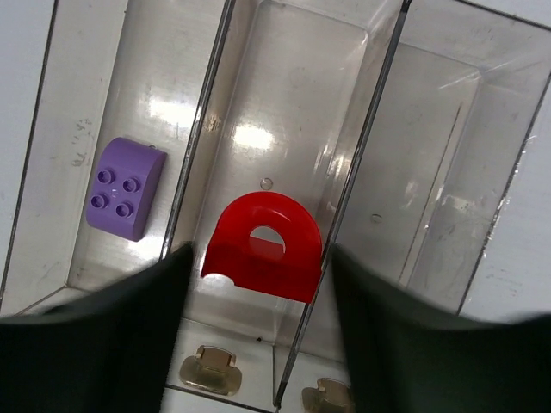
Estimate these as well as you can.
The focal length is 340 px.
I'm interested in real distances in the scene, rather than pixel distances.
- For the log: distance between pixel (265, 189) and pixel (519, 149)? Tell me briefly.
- The distance from pixel (265, 189) to pixel (519, 149) is 14.0 centimeters.
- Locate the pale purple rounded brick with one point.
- (126, 188)
